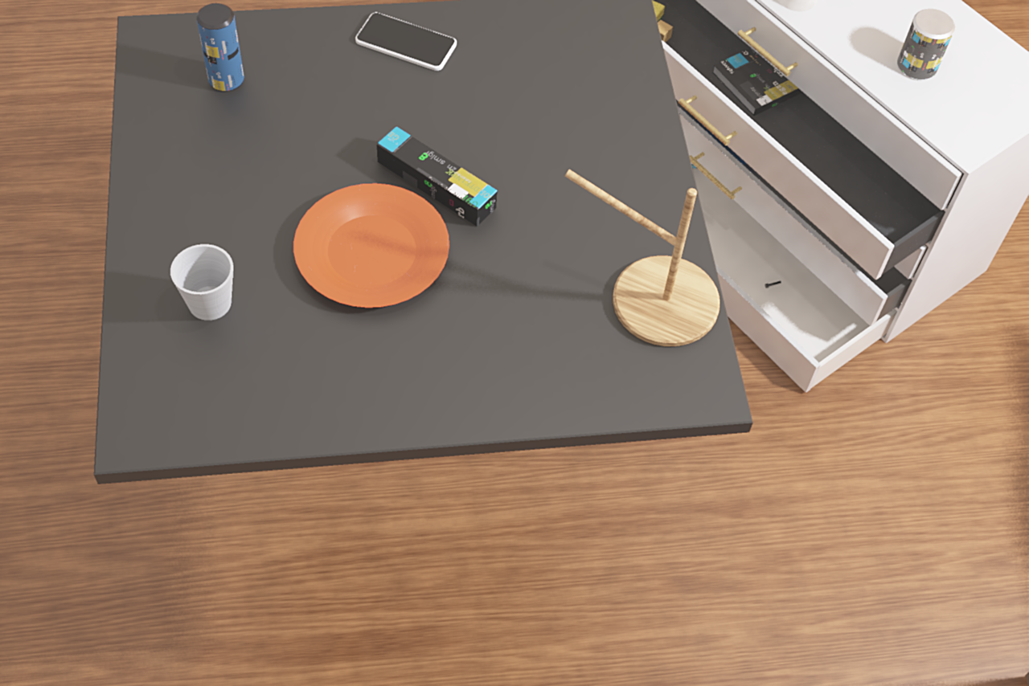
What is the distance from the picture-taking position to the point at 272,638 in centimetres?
245.7

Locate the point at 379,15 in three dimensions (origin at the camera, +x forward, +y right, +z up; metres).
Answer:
(2.197, -0.210, 0.512)

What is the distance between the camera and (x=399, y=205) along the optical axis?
1988 millimetres

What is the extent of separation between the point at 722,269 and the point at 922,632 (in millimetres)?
842

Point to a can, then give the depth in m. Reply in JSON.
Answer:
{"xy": [220, 46], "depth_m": 2.026}

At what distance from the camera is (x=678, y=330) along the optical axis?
1891mm

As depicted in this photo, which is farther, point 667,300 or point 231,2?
point 231,2

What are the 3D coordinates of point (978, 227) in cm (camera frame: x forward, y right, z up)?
(269.7, 89.1, 22.1)

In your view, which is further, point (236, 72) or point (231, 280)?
point (236, 72)

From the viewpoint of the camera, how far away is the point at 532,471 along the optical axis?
104.79 inches

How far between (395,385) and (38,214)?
1.421m

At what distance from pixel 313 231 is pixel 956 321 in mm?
1522

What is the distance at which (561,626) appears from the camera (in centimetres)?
249.4

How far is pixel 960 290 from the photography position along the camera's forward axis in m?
2.942

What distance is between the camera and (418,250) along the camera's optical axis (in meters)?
1.955

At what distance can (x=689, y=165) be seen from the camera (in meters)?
2.069

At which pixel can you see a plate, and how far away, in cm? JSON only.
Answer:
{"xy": [371, 245], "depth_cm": 195.7}

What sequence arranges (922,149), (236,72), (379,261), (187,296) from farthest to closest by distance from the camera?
(922,149)
(236,72)
(379,261)
(187,296)

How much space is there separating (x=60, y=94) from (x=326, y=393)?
1626 mm
